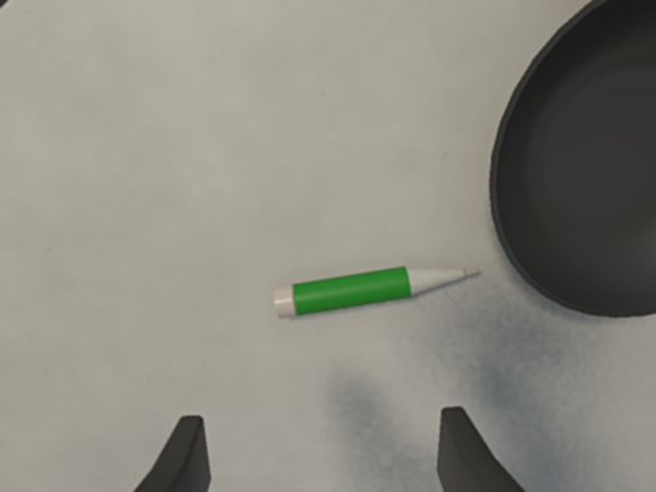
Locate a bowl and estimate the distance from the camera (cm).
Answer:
(583, 164), 21.8 cm

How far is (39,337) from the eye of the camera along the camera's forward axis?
0.243 meters

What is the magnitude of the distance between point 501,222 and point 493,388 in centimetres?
12.4

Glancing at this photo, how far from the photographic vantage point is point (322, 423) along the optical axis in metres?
0.271

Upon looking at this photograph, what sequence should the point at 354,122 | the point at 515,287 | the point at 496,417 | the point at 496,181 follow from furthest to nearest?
1. the point at 496,417
2. the point at 515,287
3. the point at 354,122
4. the point at 496,181

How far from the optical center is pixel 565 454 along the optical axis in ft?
0.943

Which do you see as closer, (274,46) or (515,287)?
(274,46)

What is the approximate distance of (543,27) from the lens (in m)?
0.200

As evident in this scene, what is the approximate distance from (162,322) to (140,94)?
0.386 feet

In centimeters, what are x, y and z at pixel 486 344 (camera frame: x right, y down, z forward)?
(9.1, 5.6, 25.6)

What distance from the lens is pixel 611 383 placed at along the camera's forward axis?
10.62 inches

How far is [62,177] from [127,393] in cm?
12.7

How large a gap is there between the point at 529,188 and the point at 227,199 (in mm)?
149

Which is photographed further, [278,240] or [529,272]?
[278,240]

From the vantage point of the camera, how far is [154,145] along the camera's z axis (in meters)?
0.211

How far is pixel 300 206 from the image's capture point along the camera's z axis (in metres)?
0.224

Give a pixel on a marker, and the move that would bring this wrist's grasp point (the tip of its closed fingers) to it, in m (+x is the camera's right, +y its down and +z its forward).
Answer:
(360, 288), offset (0.018, -0.035, 0.098)

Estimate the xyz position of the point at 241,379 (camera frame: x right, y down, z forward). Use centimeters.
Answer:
(-5.0, 7.7, 25.8)

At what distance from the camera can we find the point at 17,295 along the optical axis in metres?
0.234
